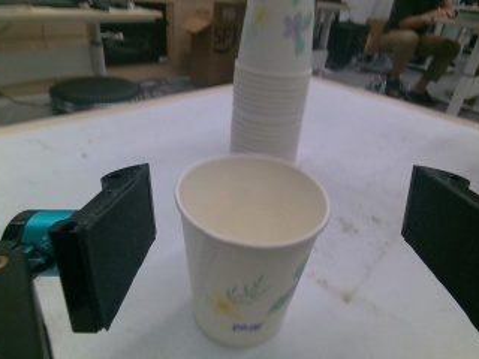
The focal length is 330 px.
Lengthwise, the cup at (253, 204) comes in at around 0.096 metres.
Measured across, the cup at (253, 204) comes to 0.057 metres.
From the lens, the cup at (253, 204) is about 0.170 metres away.
